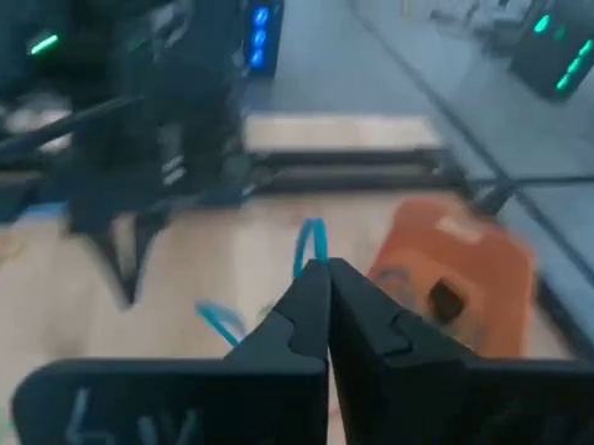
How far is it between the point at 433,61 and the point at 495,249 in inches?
122.93

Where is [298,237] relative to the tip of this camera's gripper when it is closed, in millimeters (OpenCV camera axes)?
(-5, 0, 369)

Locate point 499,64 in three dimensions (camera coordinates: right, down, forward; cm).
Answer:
(163.0, -127.4, 327.7)

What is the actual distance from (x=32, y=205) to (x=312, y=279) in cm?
24.9

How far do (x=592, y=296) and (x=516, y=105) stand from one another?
1.640 metres

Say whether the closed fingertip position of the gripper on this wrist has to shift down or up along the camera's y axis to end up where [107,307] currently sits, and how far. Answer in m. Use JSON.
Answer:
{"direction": "down", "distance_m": 0.064}

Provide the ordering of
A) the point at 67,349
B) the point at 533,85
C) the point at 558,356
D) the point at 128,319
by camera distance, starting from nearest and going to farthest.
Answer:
1. the point at 67,349
2. the point at 128,319
3. the point at 558,356
4. the point at 533,85

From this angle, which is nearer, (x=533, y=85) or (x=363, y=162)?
(x=363, y=162)

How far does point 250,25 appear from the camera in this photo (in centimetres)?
229.1

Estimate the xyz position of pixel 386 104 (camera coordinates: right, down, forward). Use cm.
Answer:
(55.6, -73.7, 251.9)

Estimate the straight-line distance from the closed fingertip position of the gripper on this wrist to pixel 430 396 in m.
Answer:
0.064

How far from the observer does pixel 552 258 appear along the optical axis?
1.718 m

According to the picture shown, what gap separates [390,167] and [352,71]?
2417mm

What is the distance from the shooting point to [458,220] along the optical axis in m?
0.443

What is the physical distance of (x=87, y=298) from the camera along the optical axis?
38.2cm

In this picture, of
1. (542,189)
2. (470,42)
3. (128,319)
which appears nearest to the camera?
(128,319)

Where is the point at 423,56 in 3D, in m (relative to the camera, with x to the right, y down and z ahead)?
(0.995, -1.311, 3.183)

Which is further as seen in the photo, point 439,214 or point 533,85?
point 533,85

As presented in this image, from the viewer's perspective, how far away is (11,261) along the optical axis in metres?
0.396

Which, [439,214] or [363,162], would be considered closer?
[439,214]

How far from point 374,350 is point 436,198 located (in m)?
0.548

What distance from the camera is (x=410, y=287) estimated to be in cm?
45.1

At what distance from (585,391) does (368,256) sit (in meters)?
0.448

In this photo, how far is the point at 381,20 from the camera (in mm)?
3630

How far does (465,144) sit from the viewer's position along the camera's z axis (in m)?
2.313

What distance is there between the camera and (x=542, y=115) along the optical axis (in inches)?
107.17

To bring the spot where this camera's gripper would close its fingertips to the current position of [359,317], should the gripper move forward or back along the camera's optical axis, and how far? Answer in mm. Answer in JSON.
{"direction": "back", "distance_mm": 35}
